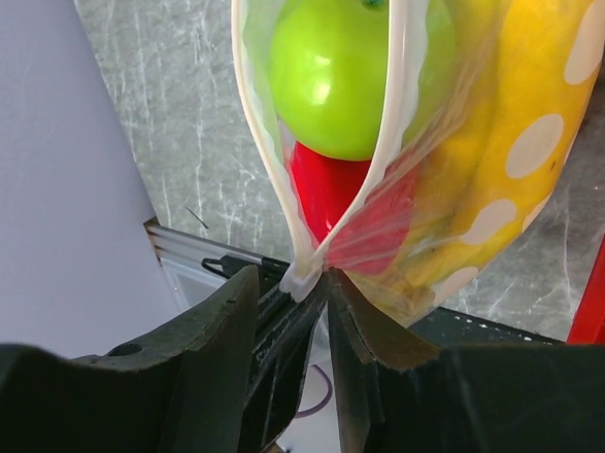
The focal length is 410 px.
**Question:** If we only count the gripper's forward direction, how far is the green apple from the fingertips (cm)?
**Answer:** 5.8 centimetres

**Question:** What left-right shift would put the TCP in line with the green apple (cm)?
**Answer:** 1.3 centimetres to the right

